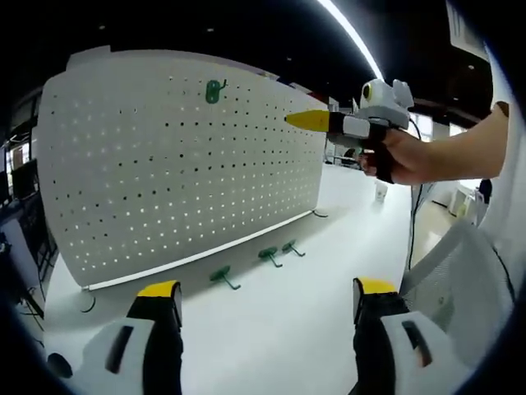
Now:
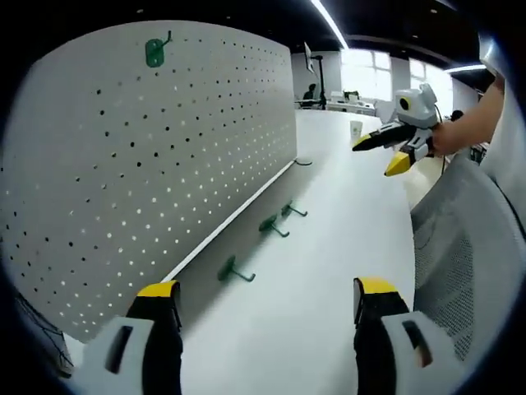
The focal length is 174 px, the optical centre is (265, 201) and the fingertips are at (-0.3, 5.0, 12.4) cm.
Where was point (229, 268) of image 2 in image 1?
[221, 274]
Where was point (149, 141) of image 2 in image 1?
[194, 158]
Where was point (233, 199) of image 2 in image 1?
[245, 226]
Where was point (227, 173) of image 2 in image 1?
[247, 202]
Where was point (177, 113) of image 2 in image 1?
[219, 144]
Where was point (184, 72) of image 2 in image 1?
[232, 113]
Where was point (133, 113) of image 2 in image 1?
[186, 134]
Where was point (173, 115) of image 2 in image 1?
[216, 144]
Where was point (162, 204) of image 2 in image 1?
[187, 207]
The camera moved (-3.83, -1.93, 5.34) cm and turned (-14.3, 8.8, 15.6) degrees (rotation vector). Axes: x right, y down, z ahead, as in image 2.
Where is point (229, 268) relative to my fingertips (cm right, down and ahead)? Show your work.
In image 1: (221, 274)
Lens distortion: too large to triangulate
Depth ≈ 24.3 cm
Right of the camera ≈ -5.5 cm
Down from the camera ≈ 9.9 cm
From the fingertips = (right, down, depth) − fingertips = (-5.5, 9.9, 24.3) − (-0.3, 5.0, 12.4) = (-5.2, 4.9, 11.9) cm
Is that point where the fingertips would close? no
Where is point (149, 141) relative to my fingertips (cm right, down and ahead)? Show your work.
In image 1: (194, 158)
Lens distortion: too large to triangulate
Depth ≈ 16.7 cm
Right of the camera ≈ -14.0 cm
Down from the camera ≈ -7.2 cm
From the fingertips = (right, down, depth) − fingertips = (-14.0, -7.2, 16.7) − (-0.3, 5.0, 12.4) = (-13.7, -12.2, 4.3) cm
Is that point where the fingertips would close? no
